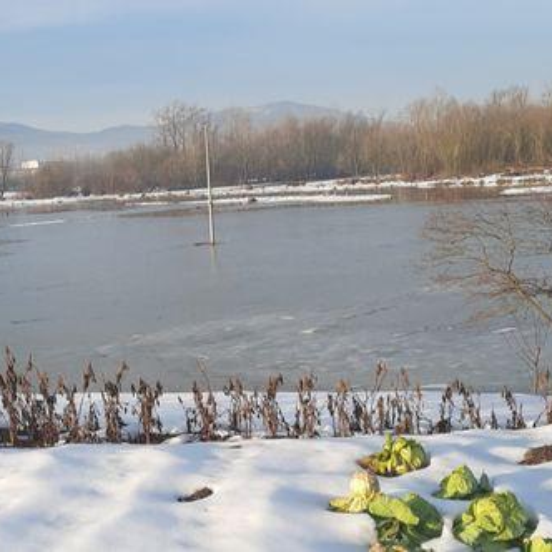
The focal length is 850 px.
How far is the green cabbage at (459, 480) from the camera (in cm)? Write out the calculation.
Edges: (433, 494), (487, 476)
Physical size ≈ 27.5 cm
Size in the image = √((487 - 433)² + (494 - 476)²) = 57 px
Depth = focal length × physical size / size in the image = 850 × 27.5 / 57 = 410.1 cm
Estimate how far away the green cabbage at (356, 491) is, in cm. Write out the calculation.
Edges: (371, 473), (336, 512)
Physical size ≈ 24.5 cm
Size in the image = √((371 - 336)² + (512 - 473)²) = 52 px
Depth = focal length × physical size / size in the image = 850 × 24.5 / 52 = 400.5 cm
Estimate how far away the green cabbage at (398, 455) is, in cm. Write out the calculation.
Edges: (357, 461), (430, 461)
Physical size ≈ 39.0 cm
Size in the image = 430 - 357 = 73 px
Depth = focal length × physical size / size in the image = 850 × 39.0 / 73 = 454.1 cm
